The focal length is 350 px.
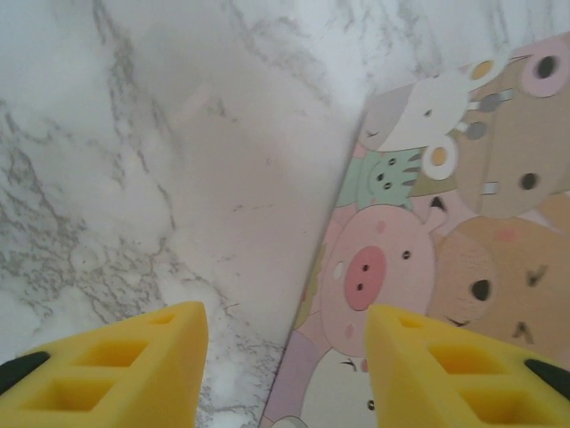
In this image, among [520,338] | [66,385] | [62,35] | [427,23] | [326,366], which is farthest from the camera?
[427,23]

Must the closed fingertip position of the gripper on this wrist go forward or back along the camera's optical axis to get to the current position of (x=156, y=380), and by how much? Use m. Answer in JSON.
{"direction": "back", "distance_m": 0.033}

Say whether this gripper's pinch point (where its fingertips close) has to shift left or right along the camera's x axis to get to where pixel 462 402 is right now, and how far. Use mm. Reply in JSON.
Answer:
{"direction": "right", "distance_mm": 27}

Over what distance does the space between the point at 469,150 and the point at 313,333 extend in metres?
0.106

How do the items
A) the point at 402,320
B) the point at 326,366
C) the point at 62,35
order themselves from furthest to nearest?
the point at 326,366 → the point at 62,35 → the point at 402,320

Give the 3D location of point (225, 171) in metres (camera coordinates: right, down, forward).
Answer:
(-0.026, -0.019, 0.159)

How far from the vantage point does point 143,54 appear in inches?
5.51

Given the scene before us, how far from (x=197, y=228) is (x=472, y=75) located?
13.8 centimetres

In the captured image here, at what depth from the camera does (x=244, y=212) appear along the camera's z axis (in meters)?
0.164

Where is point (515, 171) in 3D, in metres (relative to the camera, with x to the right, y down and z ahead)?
(0.081, -0.015, 0.121)

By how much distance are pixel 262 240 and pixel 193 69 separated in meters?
0.083

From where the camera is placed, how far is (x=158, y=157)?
143mm

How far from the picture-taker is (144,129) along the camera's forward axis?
0.461 ft

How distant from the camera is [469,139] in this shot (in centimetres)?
13.8

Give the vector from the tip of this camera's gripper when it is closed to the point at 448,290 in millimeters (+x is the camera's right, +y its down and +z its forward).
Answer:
(58, -2, 29)

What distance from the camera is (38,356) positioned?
2.53 inches

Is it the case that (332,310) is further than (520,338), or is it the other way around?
(332,310)

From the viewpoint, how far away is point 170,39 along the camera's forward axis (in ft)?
0.478

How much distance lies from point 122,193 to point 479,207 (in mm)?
136

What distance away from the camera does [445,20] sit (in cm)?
24.8

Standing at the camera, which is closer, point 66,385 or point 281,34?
point 66,385

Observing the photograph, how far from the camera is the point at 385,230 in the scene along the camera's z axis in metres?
0.154

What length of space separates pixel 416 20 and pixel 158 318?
244 millimetres

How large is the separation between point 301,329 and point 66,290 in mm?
104

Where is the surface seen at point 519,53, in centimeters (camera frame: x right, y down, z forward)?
(9.3, -6.3, 13.5)

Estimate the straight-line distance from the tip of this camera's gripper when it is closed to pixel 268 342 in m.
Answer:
0.084

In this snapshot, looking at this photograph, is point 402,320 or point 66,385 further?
point 402,320
